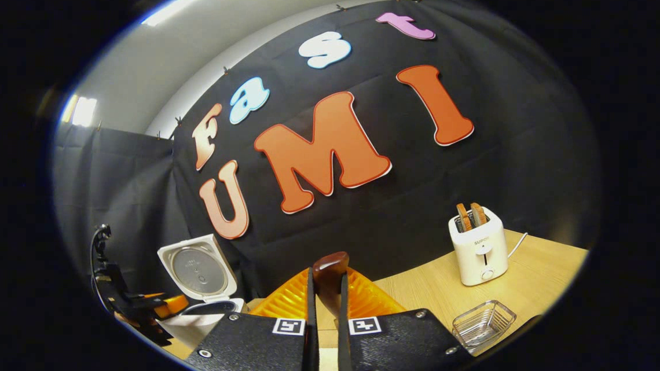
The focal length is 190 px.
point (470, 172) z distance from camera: 0.448 metres
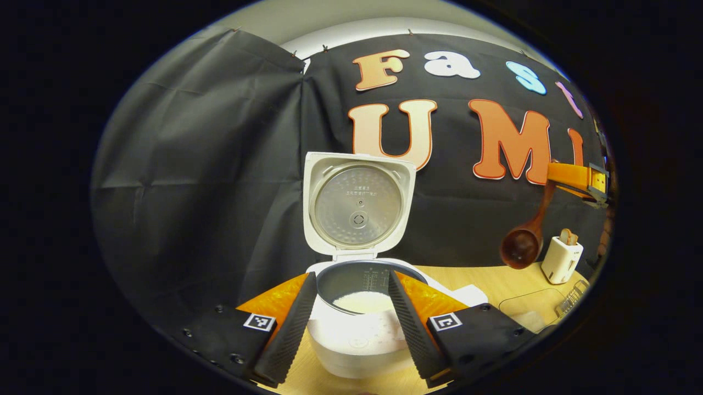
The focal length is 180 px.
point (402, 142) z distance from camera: 0.532 metres
